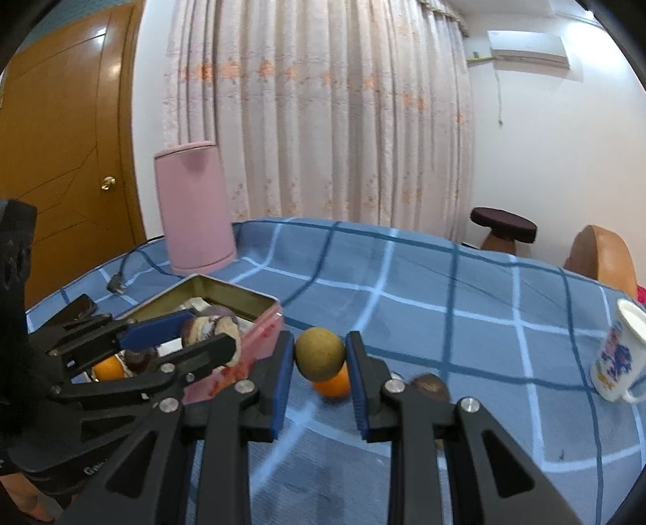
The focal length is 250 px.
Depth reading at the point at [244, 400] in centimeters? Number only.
6.8
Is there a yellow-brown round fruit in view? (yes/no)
yes
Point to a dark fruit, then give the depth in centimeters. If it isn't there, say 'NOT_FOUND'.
[428, 383], 17.7 centimetres
